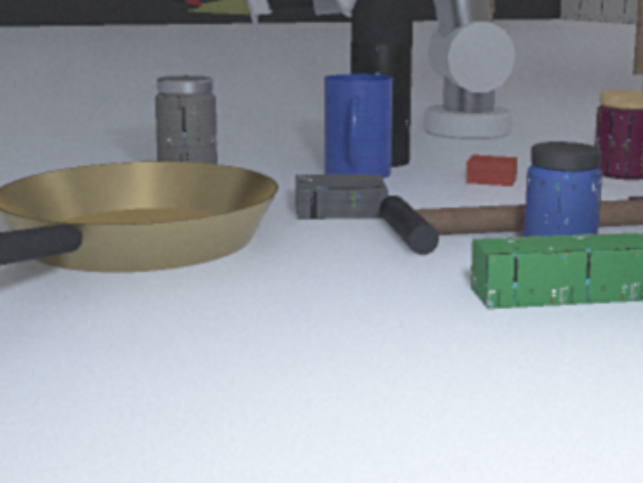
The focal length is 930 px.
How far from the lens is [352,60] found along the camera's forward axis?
111.4 centimetres

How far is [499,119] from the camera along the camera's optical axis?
4.332 feet

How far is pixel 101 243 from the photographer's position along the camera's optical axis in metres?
0.719

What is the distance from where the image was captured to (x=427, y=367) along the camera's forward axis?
1.849 feet

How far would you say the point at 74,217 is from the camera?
2.911ft

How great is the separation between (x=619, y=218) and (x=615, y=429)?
0.406 metres

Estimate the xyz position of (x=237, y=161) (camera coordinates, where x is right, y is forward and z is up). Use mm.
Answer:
(-104, 1163, 100)

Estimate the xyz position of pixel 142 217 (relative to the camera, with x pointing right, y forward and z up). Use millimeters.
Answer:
(-168, 888, 24)

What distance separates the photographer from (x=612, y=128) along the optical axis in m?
1.049

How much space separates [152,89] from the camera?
1.842m

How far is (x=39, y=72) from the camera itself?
2126 millimetres

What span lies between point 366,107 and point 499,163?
0.162 m

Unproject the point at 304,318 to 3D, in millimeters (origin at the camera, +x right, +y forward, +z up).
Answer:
(-12, 644, -52)

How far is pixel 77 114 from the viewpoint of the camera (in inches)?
60.17
